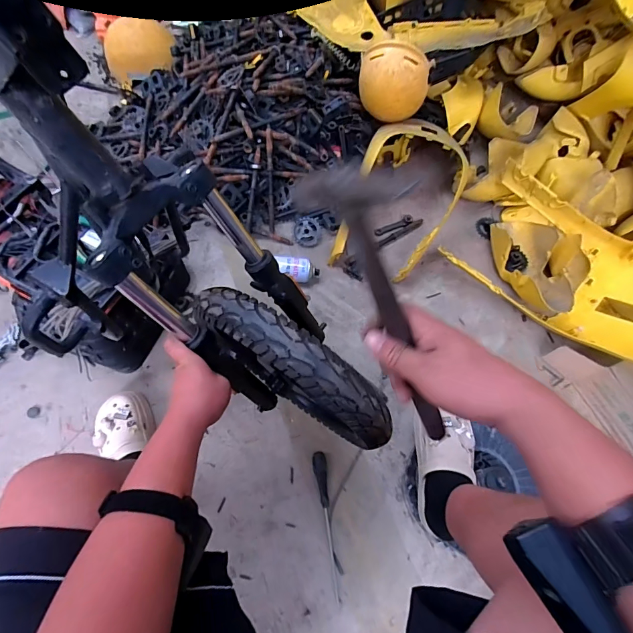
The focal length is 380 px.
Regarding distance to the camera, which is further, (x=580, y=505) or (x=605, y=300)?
(x=605, y=300)

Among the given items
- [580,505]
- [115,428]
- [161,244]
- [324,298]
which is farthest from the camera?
[324,298]

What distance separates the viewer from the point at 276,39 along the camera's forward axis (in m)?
1.30

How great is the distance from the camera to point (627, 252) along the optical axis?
105.9 cm

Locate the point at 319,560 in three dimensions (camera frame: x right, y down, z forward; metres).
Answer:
(0.006, 0.525, 0.826)

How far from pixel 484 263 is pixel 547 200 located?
23.8 cm

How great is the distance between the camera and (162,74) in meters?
1.32

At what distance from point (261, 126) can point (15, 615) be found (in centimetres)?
115.4

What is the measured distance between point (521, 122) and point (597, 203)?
397 millimetres

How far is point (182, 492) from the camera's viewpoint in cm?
38.3

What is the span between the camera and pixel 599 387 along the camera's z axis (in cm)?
100.5

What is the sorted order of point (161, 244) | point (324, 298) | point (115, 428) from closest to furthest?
point (161, 244) < point (115, 428) < point (324, 298)

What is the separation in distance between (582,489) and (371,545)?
72.6 centimetres

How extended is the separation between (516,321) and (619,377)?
0.27m

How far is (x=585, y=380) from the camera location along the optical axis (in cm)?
102.9

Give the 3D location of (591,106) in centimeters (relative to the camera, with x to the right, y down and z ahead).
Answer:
(93.2, -71.2, 130.2)

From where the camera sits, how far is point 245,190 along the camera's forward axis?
1144 millimetres

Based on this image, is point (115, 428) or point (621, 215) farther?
point (621, 215)

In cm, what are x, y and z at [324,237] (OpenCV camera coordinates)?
(2.5, -23.7, 115.7)

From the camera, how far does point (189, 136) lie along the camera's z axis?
46.77 inches

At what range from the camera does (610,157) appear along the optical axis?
51.40 inches

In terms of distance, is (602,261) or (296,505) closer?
(296,505)

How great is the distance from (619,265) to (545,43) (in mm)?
778
